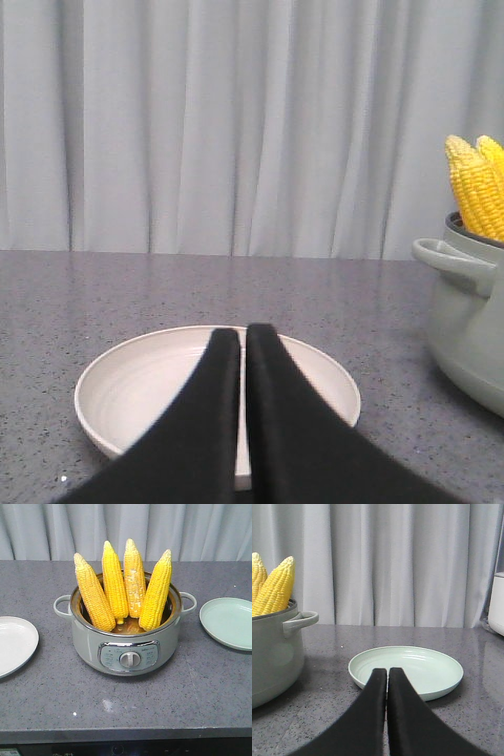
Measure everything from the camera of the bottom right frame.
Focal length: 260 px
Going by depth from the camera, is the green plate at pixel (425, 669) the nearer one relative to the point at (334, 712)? No
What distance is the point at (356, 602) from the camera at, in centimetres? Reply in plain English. In this image, the depth of the point at (356, 602) is roughly 82.6 cm.
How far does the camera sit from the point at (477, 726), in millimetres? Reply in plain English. The estimated depth of the point at (477, 726) from the camera is 344 mm.
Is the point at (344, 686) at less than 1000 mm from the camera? Yes
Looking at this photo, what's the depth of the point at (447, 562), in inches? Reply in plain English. From the lens, the point at (447, 562) is about 30.2 in away.
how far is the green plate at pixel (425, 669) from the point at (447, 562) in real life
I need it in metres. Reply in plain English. From the point at (447, 562) to the green plate at pixel (425, 669) it is 0.411 m.
